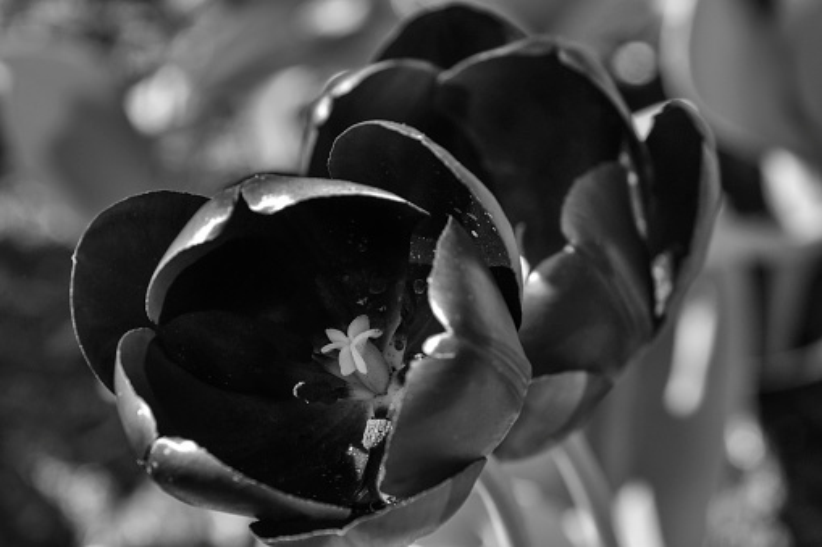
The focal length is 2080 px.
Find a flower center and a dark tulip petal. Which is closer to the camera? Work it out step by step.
Flower center: at (360, 355), depth: about 35.2 cm
Dark tulip petal: at (456, 376), depth: about 30.9 cm
Compare the depths: 30.9 < 35.2
Closer: dark tulip petal
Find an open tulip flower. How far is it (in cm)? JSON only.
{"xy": [551, 191], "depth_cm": 37.8}
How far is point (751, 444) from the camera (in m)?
0.53
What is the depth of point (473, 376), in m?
0.31
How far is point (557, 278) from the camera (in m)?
0.35
